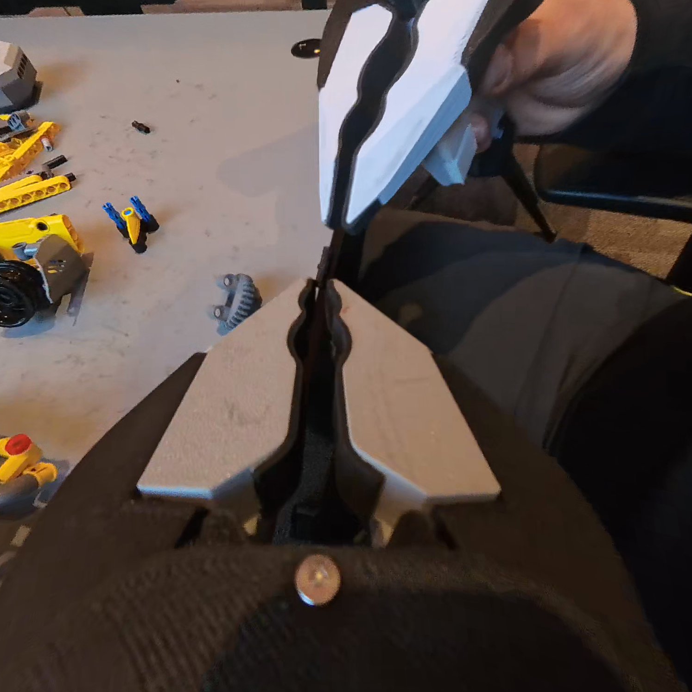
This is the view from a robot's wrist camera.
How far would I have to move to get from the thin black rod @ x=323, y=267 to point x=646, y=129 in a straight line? 22.0 cm
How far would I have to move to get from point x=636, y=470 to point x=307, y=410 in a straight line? 15.1 cm
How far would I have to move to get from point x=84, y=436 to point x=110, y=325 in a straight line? 6.0 cm
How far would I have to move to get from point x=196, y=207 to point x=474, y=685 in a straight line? 25.3 cm
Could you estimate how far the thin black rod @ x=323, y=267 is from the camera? 15.6 cm
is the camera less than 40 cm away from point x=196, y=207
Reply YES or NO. YES
